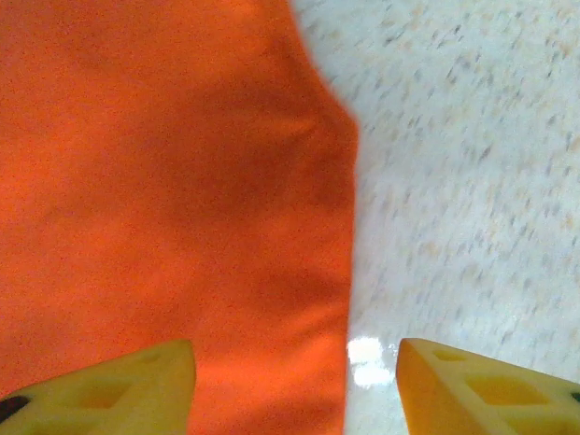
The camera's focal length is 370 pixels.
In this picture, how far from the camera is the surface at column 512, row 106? Approximately 148 mm.
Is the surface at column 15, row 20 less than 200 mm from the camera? Yes.
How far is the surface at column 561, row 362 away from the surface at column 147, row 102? Approximately 212 mm.
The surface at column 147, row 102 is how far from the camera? Approximately 138 mm.
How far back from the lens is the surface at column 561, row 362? Approximately 165 mm.
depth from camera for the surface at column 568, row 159 Approximately 152 mm.
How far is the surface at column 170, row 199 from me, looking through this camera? Approximately 145 mm.
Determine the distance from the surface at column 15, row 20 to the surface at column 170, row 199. Approximately 84 mm.
